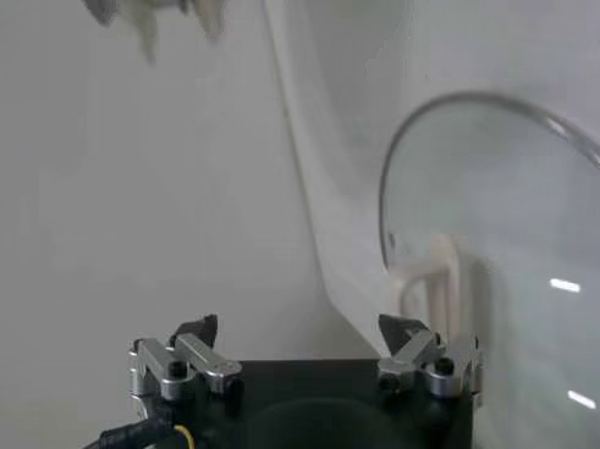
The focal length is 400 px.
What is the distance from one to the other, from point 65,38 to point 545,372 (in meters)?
0.70

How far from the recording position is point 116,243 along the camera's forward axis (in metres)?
0.63

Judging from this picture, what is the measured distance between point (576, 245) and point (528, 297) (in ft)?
0.17

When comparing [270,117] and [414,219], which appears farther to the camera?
[270,117]

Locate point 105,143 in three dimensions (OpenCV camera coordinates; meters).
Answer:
(-0.301, -0.126, 0.605)

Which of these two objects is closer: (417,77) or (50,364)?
(417,77)

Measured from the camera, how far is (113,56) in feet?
1.94

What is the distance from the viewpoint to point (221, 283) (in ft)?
2.24

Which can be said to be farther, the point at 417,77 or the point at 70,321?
the point at 70,321

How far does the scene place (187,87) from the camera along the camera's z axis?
0.62 meters

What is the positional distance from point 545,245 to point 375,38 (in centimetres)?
21.3

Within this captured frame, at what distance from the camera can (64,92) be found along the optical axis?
58.1 centimetres

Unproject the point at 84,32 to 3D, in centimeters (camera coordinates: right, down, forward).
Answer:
(-32.0, -28.6, 57.7)

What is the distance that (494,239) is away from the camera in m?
0.27

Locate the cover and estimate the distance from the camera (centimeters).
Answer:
(530, 231), 23.8 centimeters

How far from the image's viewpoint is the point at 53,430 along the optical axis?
2.110ft

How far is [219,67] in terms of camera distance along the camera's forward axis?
0.63 metres

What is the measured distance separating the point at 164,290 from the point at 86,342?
15.2 centimetres
